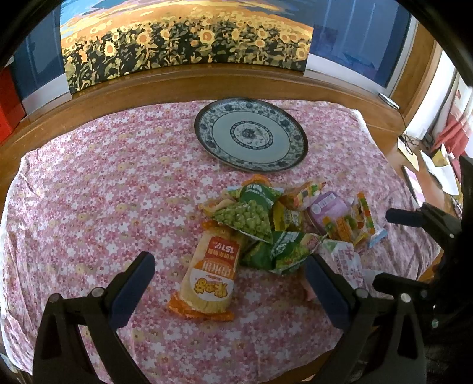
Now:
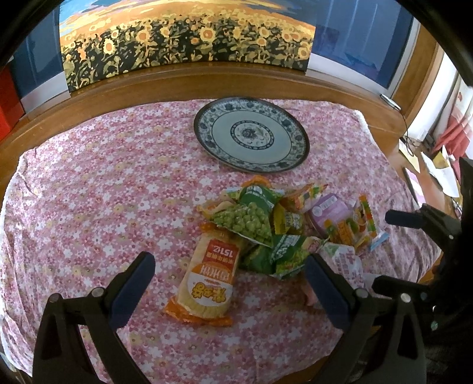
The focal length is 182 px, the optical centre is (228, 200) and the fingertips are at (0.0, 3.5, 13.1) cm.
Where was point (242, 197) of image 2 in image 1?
[242, 195]
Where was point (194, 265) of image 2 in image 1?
[196, 261]
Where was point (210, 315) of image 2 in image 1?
[212, 310]
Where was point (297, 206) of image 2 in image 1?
[296, 204]
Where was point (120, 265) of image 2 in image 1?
[123, 263]
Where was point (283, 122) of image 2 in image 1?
[281, 122]
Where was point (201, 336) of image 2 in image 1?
[203, 330]
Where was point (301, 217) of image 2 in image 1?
[300, 214]
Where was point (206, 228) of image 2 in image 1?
[208, 226]
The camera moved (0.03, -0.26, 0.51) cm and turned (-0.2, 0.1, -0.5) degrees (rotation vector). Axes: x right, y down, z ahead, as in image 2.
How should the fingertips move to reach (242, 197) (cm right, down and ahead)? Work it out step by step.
Match in image 1: (242, 195)
Lens distortion: small
With the camera's turn undone = (242, 195) rotated by (0.2, -0.1, 0.5) degrees = (242, 194)
Parallax in y = 194 − 197 = -3 px, too small to triangulate
Depth ≈ 17.3 cm
Right of the camera = (x − centre x) × depth ÷ focal length = (242 − 228) × 17.3 ÷ 182 = 1.3 cm
Down from the camera = (y − centre y) × depth ÷ focal length = (197 − 200) × 17.3 ÷ 182 = -0.3 cm
Offset = (right, down, depth) − fingertips = (1.3, -0.3, 17.3) − (0.0, 3.5, 13.1) = (1.3, -3.8, 4.2) cm
Between the fingers? no
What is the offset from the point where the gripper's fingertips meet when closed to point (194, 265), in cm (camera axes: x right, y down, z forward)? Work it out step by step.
Match in image 1: (196, 261)
Lens distortion: small
With the camera's turn undone = (196, 261) rotated by (0.2, -0.1, 0.5) degrees = (195, 260)
Parallax in y = 260 − 265 = -5 px, too small to triangulate
Depth ≈ 13.7 cm
Right of the camera ≈ -2.7 cm
Down from the camera ≈ 5.2 cm
Offset = (right, down, depth) − fingertips = (-2.7, 5.2, 13.7) − (0.0, 3.5, 13.1) = (-2.7, 1.7, 0.6) cm
Between the fingers? no
